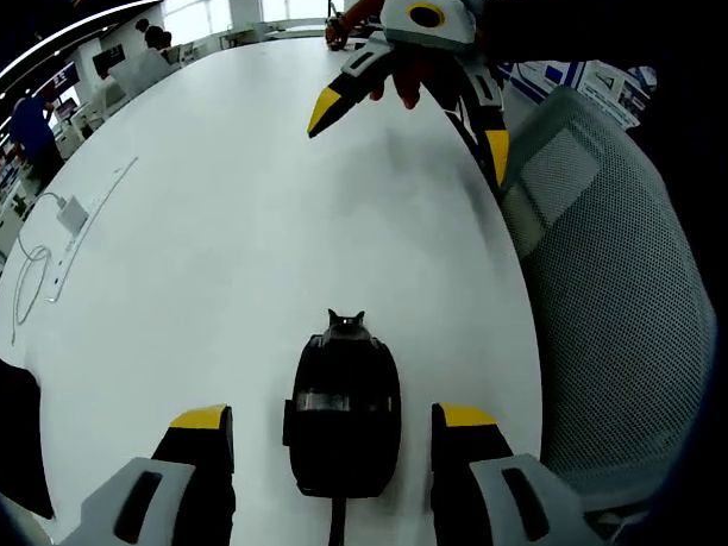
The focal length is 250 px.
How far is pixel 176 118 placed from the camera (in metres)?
0.373

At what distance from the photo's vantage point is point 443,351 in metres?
0.182

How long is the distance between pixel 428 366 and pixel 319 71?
27.49 inches

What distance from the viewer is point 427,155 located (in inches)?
12.19

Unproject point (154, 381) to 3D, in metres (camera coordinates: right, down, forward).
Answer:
(-0.173, 0.089, 0.142)

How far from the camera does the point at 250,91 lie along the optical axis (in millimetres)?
426

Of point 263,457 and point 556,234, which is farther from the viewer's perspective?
point 556,234

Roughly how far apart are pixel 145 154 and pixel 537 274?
0.642m

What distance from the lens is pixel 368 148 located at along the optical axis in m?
0.304

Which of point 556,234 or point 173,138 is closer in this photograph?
point 556,234

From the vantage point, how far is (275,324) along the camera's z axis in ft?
0.593

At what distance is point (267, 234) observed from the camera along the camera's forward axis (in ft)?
0.725

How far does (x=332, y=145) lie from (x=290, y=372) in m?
0.275

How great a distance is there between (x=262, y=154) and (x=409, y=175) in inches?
7.45

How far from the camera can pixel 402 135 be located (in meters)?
0.331

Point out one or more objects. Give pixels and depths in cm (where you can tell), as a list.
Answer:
- black tape measure [343,415]: 7.0 cm
- mesh chair [620,282]

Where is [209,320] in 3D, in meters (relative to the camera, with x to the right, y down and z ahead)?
(-0.124, 0.038, 0.175)

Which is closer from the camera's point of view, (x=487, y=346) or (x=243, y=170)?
(x=487, y=346)
